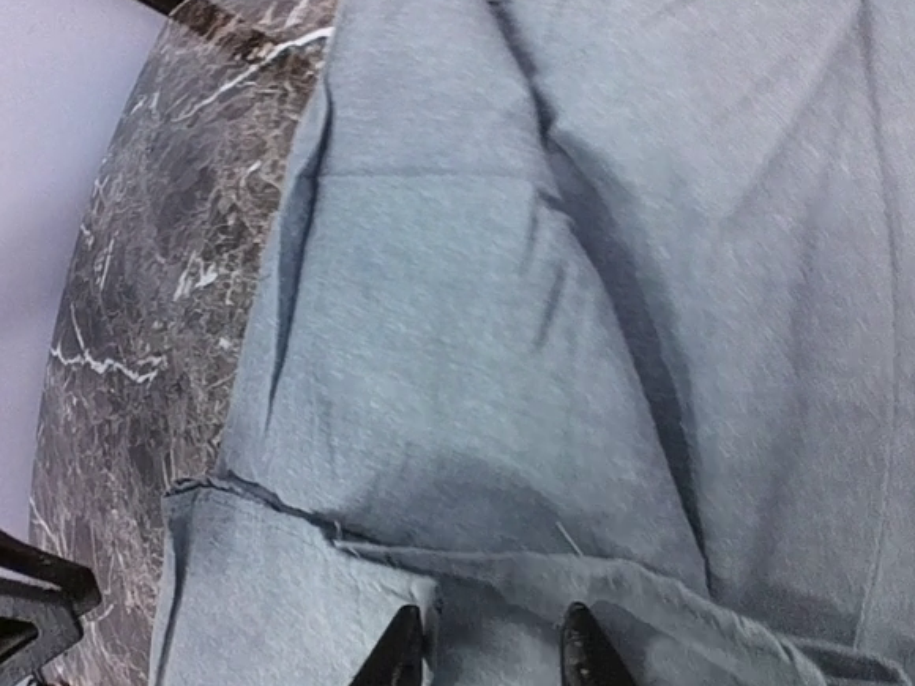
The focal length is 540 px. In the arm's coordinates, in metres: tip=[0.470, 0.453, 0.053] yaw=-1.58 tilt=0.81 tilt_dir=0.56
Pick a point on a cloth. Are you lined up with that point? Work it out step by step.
Cloth: pixel (631, 257)
Where the gripper would land if lowered straight down: (521, 612)
Offset right in the picture ≈ 0.023 m
Offset up in the picture ≈ 0.077 m
Picture right, in the arm's axes = (cos(yaw), sin(yaw)) = (cos(-1.58), sin(-1.58)) = (-0.009, -1.000)
Picture up, in the arm's axes = (-sin(yaw), cos(yaw)) = (1.000, -0.009)
Move = offset right × picture right + offset up × picture up = 0.023 × (-0.009, -1.000) + 0.077 × (1.000, -0.009) = (0.077, -0.024) m
New position = tip + move = (0.470, 0.453) + (0.077, -0.024) = (0.547, 0.429) m
Length of the move = √(0.077² + (-0.024)²) = 0.081 m
Lined up (within 0.02 m)? 0.081 ≥ 0.02, so no
